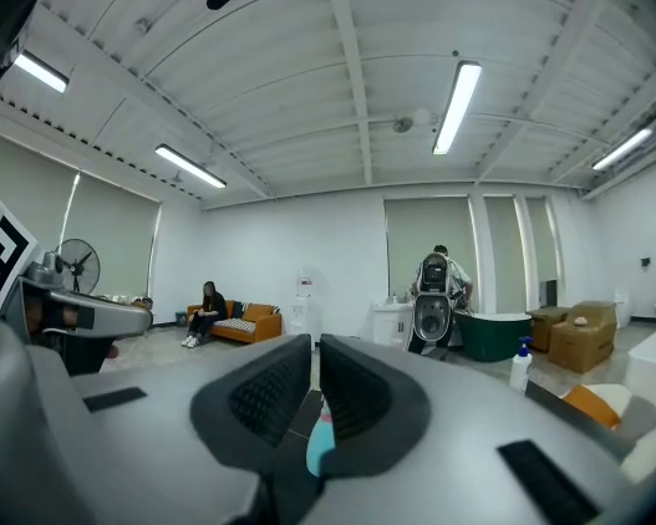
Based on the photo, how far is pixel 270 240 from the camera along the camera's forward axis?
3392 millimetres

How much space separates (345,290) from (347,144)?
7.018 feet

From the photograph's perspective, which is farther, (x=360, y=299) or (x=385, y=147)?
(x=360, y=299)

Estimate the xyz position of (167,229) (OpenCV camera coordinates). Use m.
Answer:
(-3.267, -0.618, 3.062)

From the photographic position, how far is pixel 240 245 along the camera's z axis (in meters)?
3.525

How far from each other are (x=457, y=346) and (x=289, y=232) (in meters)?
3.366

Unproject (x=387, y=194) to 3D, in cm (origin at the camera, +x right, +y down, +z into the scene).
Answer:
(102.4, -113.6, 300.9)

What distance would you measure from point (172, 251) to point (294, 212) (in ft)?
8.862

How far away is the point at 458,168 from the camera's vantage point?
2513mm

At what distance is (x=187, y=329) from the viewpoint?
3107 millimetres

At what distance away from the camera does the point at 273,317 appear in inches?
116.63

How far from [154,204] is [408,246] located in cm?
486.3

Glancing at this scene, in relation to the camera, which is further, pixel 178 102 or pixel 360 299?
pixel 360 299

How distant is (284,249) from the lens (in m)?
3.312

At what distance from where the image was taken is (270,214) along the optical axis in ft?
11.330

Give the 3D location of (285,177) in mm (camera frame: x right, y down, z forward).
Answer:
(-720, -1460, 2984)

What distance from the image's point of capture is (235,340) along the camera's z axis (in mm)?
2905

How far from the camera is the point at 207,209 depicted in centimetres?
386.1

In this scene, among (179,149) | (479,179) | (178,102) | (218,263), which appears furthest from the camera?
(218,263)

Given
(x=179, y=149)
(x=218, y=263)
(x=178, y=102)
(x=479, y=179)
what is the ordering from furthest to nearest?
(x=218, y=263)
(x=479, y=179)
(x=179, y=149)
(x=178, y=102)

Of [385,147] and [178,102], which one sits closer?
[178,102]

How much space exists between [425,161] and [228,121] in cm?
272.5

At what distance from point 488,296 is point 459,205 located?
5.099 feet
